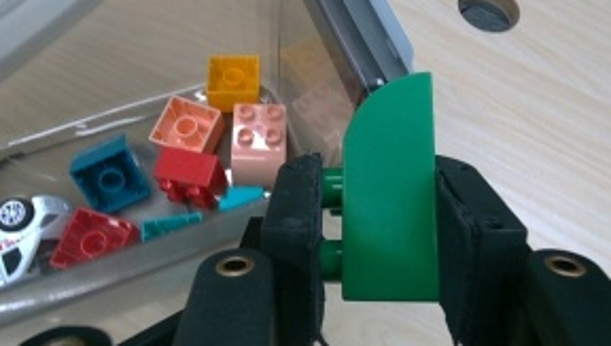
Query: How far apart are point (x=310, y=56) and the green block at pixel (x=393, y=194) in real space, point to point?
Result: 14.3 centimetres.
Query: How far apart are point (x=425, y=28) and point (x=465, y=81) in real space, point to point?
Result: 5.3 centimetres.
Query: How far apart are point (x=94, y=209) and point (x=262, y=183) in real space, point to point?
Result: 9.5 centimetres.
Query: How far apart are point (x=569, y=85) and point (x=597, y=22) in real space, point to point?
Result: 7.2 centimetres.
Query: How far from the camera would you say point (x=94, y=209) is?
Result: 27.0 centimetres.
